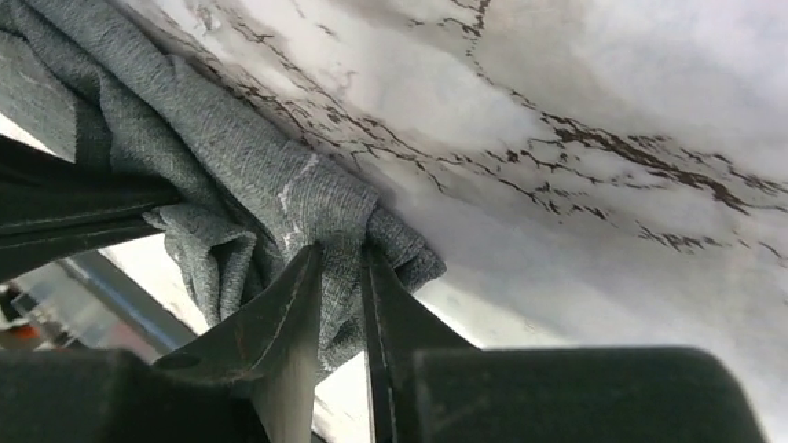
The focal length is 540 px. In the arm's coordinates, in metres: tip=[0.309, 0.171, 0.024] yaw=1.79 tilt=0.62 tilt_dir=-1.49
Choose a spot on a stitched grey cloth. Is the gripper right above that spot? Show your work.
Stitched grey cloth: pixel (15, 26)
Where the gripper would land: (340, 258)
Gap right in the image ~ -0.122 m
Gap up in the image ~ 0.036 m
Image right, in the arm's axes = (cos(yaw), sin(yaw)) = (cos(1.79), sin(1.79)) = (-0.217, 0.976)
Image up, in the arm's axes = (-sin(yaw), cos(yaw)) = (-0.976, -0.217)
Move = gap right * image right + gap up * image up = -0.122 * (-0.217, 0.976) + 0.036 * (-0.976, -0.217) = (-0.009, -0.127) m
New position = tip + move = (0.309, 0.171) + (-0.009, -0.127) = (0.300, 0.044) m
Distance to move = sqrt((-0.009)**2 + (-0.127)**2) = 0.127 m
Lined up (within 0.02 m)? 0.127 >= 0.02, so no
